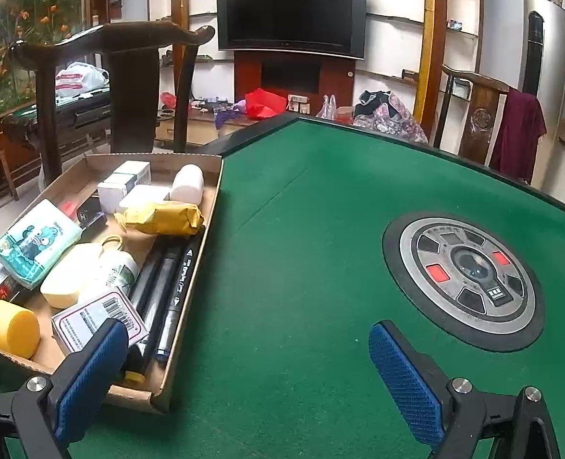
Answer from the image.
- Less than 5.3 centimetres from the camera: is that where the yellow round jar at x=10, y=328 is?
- nope
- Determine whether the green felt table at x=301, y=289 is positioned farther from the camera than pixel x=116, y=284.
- yep
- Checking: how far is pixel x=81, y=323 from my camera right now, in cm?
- Close to 11.7 centimetres.
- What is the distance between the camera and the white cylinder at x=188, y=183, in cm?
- Estimated at 29.7 centimetres.
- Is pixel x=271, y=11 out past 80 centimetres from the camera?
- yep
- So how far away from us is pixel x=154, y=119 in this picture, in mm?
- Depth: 509 millimetres.
